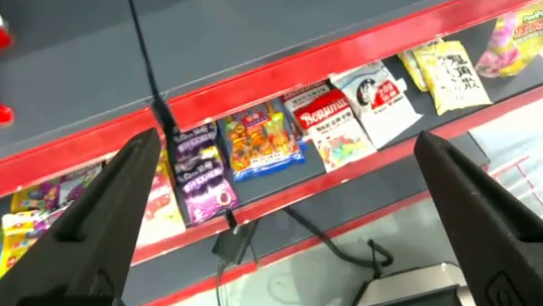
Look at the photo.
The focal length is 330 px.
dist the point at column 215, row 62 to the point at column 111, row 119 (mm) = 128
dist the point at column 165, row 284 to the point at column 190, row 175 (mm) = 500
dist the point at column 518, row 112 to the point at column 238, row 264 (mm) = 1228
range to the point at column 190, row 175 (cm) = 75
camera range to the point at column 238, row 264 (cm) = 103
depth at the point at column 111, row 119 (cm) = 35
